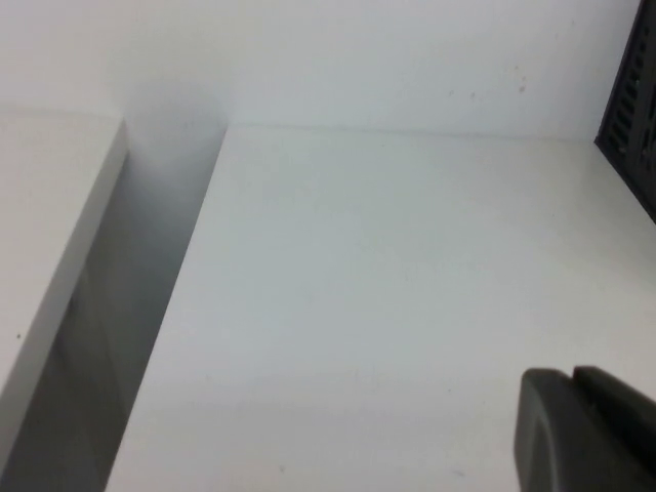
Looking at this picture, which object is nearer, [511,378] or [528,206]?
[511,378]

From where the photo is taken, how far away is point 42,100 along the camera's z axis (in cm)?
56.1

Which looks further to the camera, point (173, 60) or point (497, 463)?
point (173, 60)

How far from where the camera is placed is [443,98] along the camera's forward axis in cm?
55.9

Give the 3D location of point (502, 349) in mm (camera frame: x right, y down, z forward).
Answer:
(105, 56, 365)

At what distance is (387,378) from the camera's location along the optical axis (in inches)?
13.49

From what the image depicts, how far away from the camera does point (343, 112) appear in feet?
1.861

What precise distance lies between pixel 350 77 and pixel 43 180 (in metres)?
0.268

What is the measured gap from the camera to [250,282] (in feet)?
1.316

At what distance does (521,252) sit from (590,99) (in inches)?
8.13

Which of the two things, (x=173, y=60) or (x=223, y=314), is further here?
(x=173, y=60)

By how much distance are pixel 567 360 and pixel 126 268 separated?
47.8 cm

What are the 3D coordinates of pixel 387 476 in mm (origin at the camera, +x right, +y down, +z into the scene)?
(30, 106, 296)

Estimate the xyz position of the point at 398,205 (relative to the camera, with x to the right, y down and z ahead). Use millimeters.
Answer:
(57, -38, 481)

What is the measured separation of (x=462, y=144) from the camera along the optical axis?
22.16 inches

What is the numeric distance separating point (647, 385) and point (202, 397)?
245 millimetres

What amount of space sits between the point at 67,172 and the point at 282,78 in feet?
0.648

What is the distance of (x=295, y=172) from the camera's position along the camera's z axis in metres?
0.512

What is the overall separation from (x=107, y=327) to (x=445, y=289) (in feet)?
1.585

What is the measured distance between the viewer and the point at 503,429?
1.048 ft

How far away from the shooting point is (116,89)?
1.818 feet
